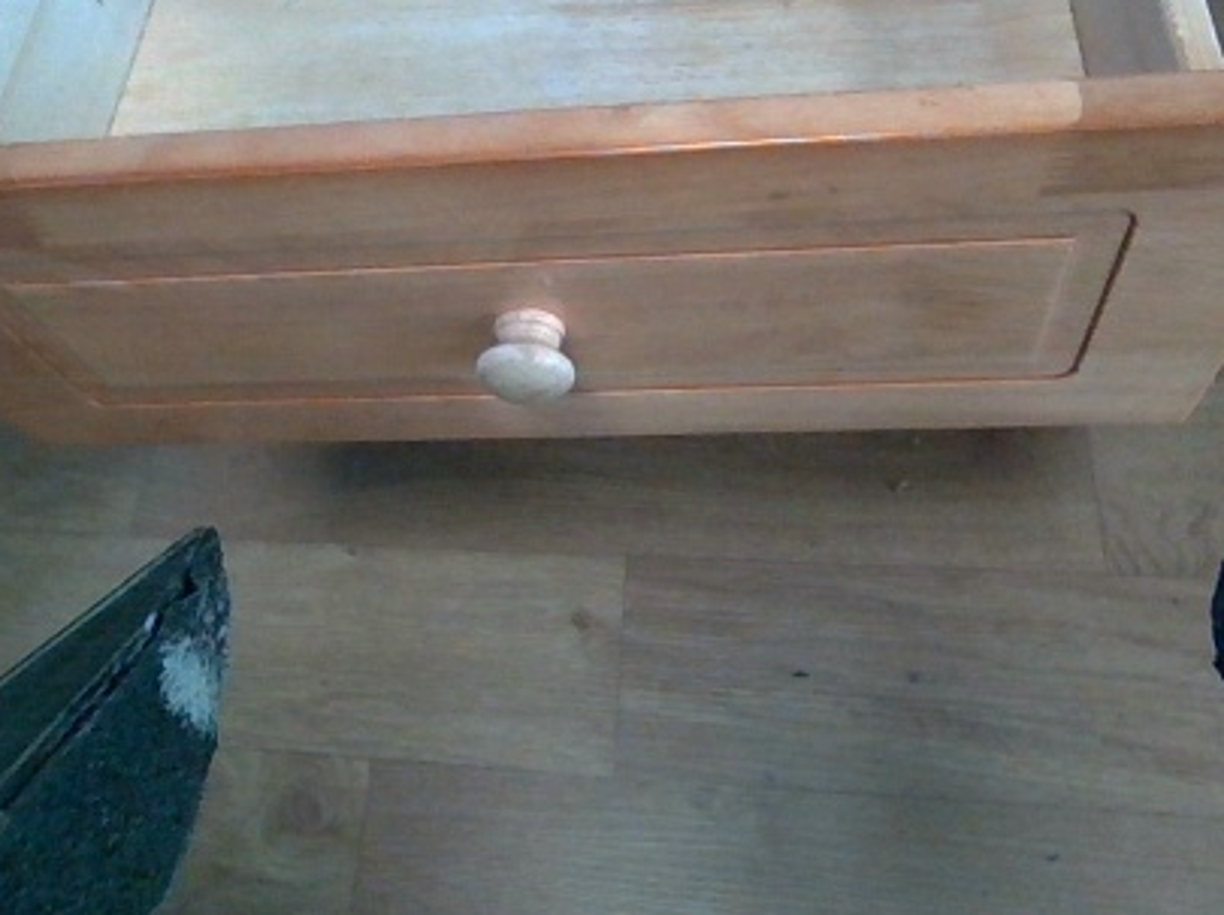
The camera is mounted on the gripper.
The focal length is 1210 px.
### Would the robot find the round knob at (x=524, y=366) too wide for its fingers, which open to 50 mm? Write 1 for yes and 0 for no.
0

### Compared with the round knob at (x=524, y=366), which side is the drawer at (x=748, y=25) on in the image, left or right?
right

### In the image, should the round knob at (x=524, y=366) move up or down to reach the drawer at (x=748, y=25)?
up

